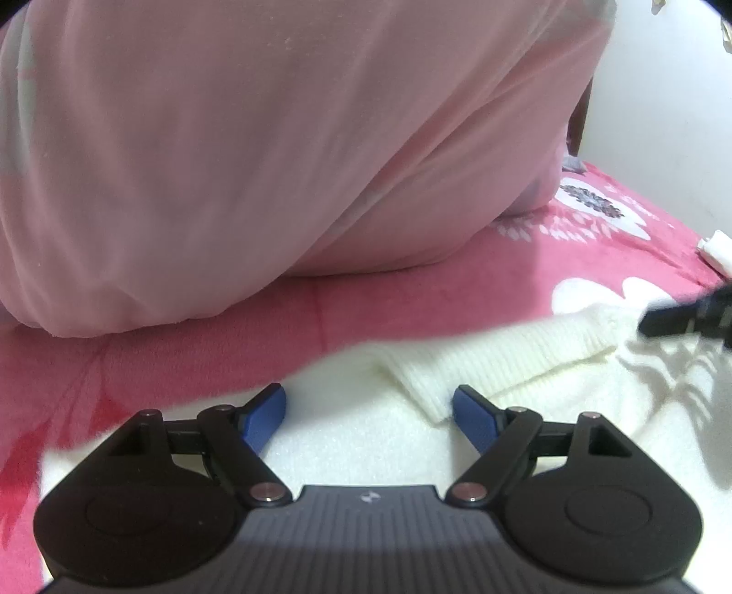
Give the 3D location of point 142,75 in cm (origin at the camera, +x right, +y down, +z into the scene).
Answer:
(-6.5, -6.9, 6.5)

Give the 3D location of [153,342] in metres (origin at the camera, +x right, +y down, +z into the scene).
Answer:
(-0.127, 0.016, 0.177)

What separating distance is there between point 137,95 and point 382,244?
158mm

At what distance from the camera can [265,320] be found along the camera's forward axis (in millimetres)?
198

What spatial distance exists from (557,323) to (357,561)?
17.2 centimetres

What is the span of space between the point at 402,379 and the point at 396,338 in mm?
51

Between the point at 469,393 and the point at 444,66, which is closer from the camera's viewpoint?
the point at 444,66

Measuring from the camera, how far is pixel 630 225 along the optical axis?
0.396 meters

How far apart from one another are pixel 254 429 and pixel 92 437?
0.346ft

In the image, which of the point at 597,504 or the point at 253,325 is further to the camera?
the point at 253,325

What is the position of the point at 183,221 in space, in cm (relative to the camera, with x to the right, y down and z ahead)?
(-6.9, -3.5, 11.3)

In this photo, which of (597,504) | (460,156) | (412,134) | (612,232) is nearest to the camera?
(597,504)

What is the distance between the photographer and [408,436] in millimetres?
135

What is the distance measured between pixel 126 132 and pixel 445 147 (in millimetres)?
138

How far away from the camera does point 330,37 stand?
0.242 ft

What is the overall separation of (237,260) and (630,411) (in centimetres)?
22.0

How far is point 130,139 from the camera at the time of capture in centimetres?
7.9

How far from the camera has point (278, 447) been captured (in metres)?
0.129

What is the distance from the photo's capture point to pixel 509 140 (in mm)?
168

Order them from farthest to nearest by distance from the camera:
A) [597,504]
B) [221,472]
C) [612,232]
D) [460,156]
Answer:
[612,232] → [460,156] → [221,472] → [597,504]

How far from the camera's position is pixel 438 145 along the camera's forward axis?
0.486 feet

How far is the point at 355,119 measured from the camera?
0.106 metres

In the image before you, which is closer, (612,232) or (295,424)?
(295,424)
